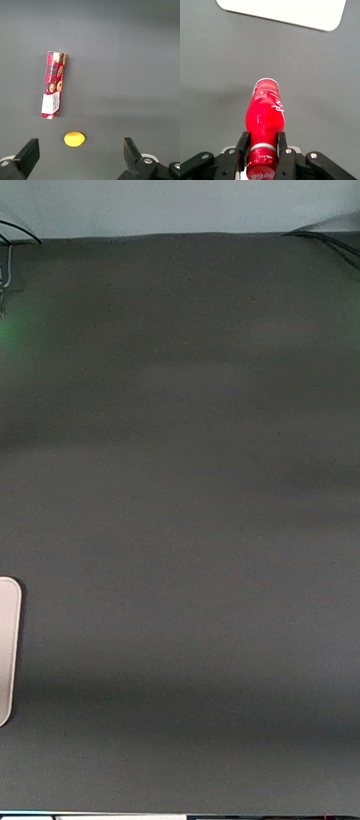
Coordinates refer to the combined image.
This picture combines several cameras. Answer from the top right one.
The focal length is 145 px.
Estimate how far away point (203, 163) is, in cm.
9.9
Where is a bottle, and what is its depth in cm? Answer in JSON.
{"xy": [264, 114], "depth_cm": 15.2}
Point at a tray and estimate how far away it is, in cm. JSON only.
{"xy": [299, 11], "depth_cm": 42.9}
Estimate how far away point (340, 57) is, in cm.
46.5
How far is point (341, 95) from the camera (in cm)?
49.7
